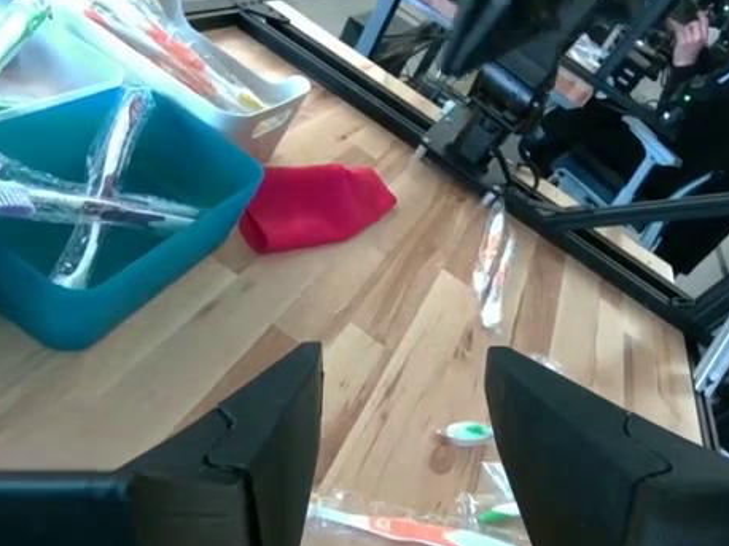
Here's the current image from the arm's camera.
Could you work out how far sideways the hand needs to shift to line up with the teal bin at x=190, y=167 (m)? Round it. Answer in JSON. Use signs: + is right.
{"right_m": -0.14}
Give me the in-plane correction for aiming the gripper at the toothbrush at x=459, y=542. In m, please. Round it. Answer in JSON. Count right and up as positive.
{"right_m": 0.05, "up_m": -0.21}
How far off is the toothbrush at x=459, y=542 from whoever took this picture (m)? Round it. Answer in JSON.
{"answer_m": 0.32}
